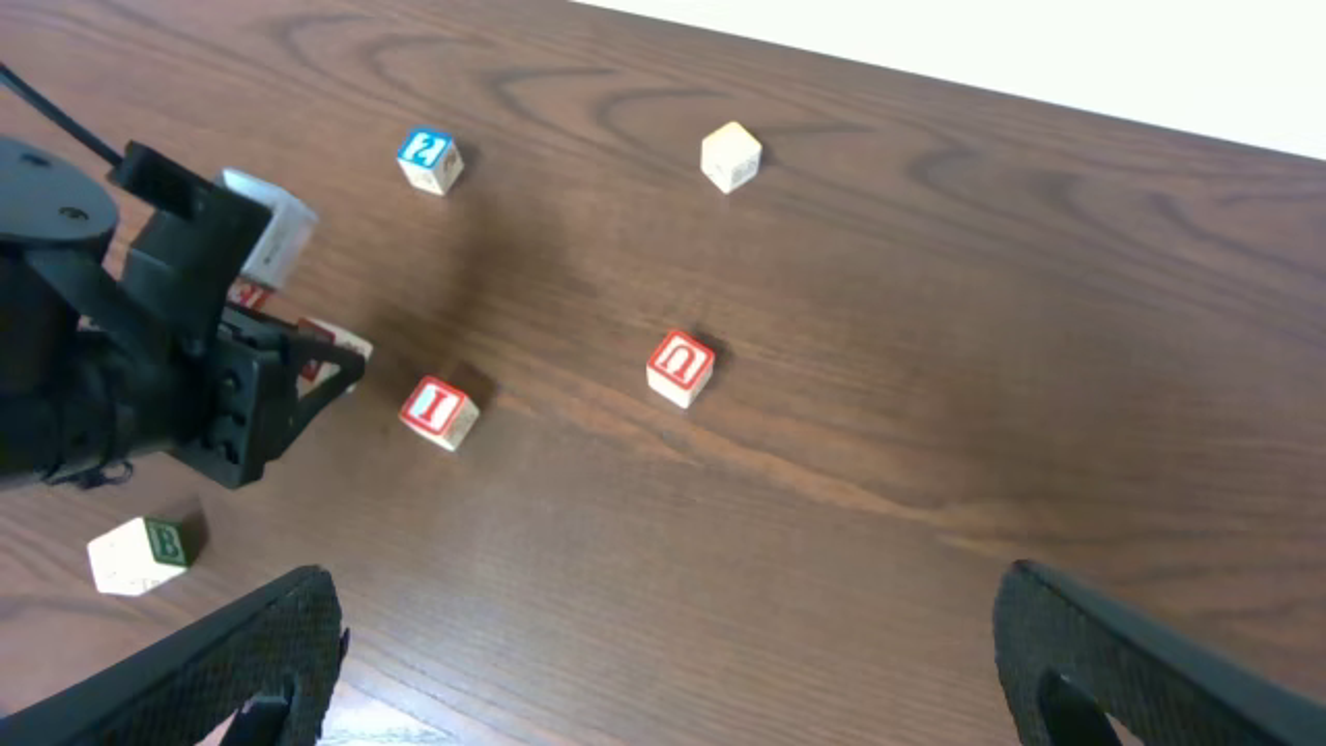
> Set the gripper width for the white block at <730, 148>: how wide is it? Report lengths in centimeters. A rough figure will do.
About 4 cm, judging by the image.
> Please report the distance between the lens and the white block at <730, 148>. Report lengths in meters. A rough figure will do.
0.46 m, roughly.
